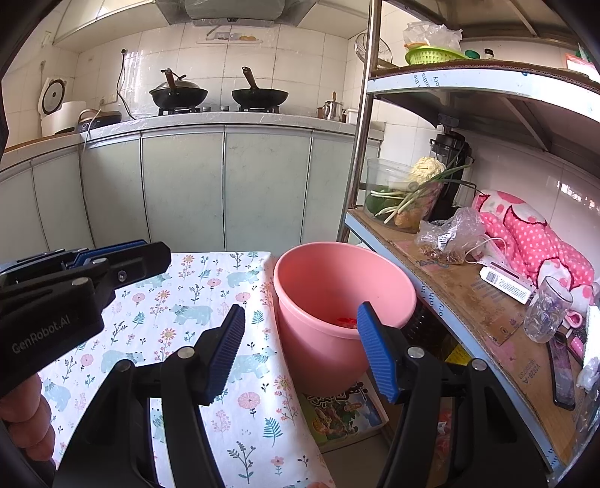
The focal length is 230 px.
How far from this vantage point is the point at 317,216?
1.189 meters

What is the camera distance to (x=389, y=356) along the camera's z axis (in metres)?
0.075

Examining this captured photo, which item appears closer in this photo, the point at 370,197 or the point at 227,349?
the point at 227,349

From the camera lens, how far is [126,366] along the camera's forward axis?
0.190ft

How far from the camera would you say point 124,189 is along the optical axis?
0.830 meters

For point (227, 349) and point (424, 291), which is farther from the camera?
point (424, 291)

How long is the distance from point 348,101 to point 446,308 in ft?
4.900

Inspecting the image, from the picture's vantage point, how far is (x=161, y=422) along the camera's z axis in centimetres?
14.8

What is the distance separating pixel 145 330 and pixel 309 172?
38.47 inches

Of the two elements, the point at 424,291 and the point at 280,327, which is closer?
the point at 280,327

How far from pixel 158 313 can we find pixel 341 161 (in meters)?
1.033

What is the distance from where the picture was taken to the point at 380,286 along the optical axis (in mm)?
420

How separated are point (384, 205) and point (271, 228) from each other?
27.89 inches

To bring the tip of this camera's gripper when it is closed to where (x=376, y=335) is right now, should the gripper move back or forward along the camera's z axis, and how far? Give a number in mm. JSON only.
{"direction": "back", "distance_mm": 40}

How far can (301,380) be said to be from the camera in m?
0.363

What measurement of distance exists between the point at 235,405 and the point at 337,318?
0.328m

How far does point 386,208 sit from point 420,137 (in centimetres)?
54.5

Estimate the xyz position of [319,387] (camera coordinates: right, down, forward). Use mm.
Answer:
(32, 249, 360)

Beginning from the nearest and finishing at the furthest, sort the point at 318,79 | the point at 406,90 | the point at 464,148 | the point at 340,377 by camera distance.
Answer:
the point at 340,377
the point at 406,90
the point at 464,148
the point at 318,79

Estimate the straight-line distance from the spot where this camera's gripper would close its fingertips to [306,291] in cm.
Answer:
30.6

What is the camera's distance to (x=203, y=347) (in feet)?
0.251

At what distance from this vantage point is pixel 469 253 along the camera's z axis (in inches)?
16.30

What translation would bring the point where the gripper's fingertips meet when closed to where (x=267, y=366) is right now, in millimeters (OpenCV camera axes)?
(-39, 95, 102)

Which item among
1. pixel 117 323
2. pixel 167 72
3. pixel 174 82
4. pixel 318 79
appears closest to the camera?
pixel 117 323

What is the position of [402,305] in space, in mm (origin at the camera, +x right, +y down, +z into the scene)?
(164, 92, 345)

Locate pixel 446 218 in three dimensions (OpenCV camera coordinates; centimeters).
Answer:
(43.4, -9.0, 58.9)

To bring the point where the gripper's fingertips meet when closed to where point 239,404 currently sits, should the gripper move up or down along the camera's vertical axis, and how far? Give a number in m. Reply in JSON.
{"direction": "down", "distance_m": 0.122}
